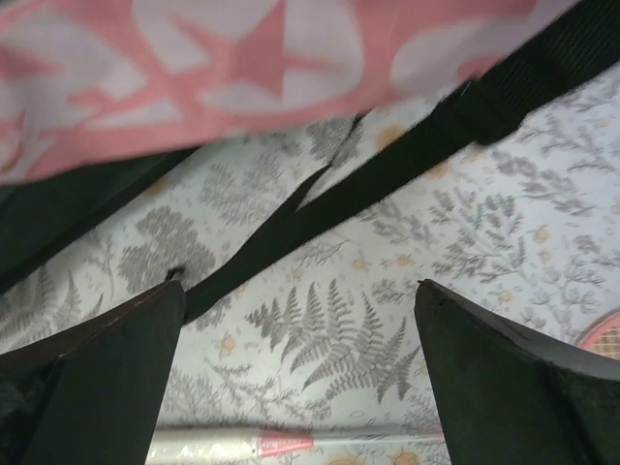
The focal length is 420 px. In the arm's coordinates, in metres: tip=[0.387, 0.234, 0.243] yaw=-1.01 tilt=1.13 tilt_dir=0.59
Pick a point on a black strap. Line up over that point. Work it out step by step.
Black strap: at (556, 73)
Going straight down, the gripper lands at: (318, 324)
Offset right in the image ≈ 0.083 m
Offset up in the image ≈ 0.062 m
Image right, in the arm's axes = (cos(yaw), sin(yaw)) = (cos(-1.01), sin(-1.01)) = (0.532, -0.847)
Image up, in the arm's axes = (-sin(yaw), cos(yaw)) = (0.847, 0.532)
Move = offset right * image right + offset up * image up = 0.083 * (0.532, -0.847) + 0.062 * (0.847, 0.532) = (0.097, -0.037) m
Goal = tip + move = (0.387, 0.234) + (0.097, -0.037) = (0.484, 0.197) m
Length of the move = sqrt(0.097^2 + (-0.037)^2) = 0.104 m
Already lined up (within 0.02 m)? 0.104 >= 0.02, so no
